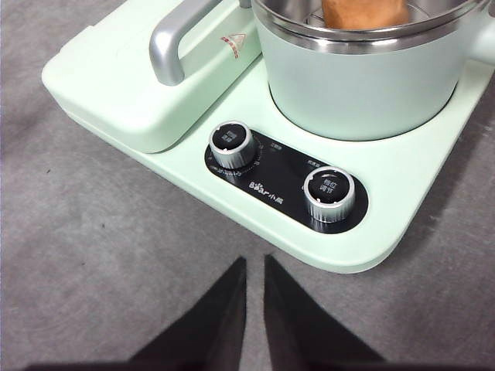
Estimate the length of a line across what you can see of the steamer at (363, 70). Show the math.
Physical size ≈ 13.6 cm
Edges: (267, 70), (462, 70)
Apparent size = 462 - 267 = 195 px
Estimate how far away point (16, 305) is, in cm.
30.6
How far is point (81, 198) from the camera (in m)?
0.357
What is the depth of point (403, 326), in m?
0.243
